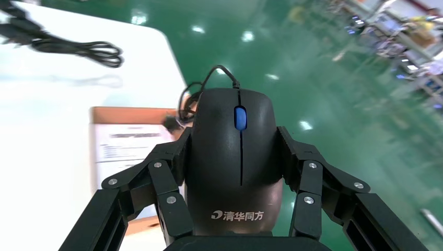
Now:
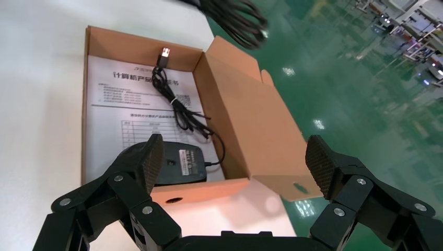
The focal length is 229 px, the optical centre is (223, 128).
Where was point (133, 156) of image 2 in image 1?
on the gripper
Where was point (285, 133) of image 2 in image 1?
hidden
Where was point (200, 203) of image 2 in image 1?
hidden
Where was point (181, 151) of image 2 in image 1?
hidden
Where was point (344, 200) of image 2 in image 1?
on the gripper
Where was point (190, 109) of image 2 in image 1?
hidden
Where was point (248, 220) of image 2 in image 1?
hidden
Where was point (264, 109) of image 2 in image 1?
hidden
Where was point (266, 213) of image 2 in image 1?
hidden
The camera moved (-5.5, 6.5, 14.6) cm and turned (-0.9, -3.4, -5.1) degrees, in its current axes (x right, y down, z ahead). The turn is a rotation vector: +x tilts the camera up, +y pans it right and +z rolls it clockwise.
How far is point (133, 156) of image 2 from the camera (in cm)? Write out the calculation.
Match in image 1: it moves with the camera, so can't triangulate
Depth ≈ 11.8 cm
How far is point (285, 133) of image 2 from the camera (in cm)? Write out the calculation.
Match in image 1: hidden, so can't triangulate
Depth ≈ 41.7 cm
